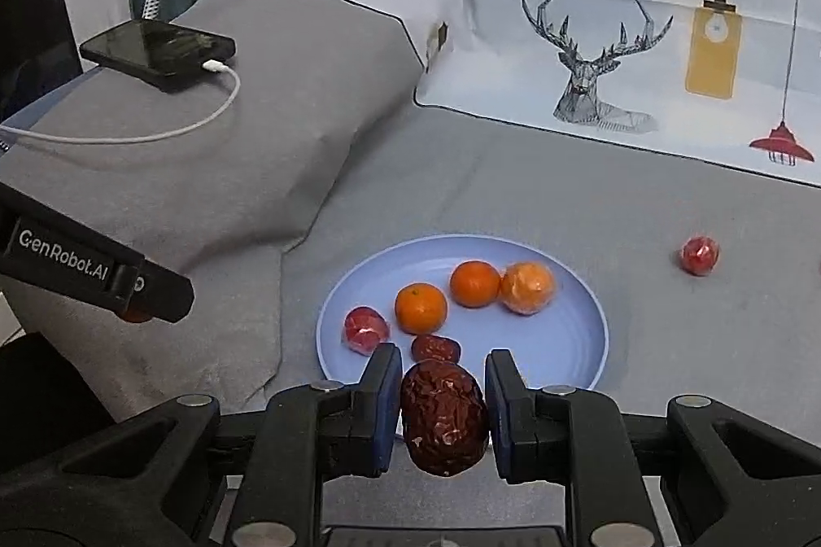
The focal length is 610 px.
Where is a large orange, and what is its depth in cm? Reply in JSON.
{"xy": [529, 285], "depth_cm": 43.2}
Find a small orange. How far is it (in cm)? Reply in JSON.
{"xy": [420, 304], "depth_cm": 42.4}
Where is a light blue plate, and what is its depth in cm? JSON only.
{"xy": [561, 343], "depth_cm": 42.0}
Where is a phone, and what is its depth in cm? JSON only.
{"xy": [163, 54], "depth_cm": 45.6}
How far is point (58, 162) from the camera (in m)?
0.357
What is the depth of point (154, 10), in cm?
79.5
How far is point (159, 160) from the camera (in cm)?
39.1
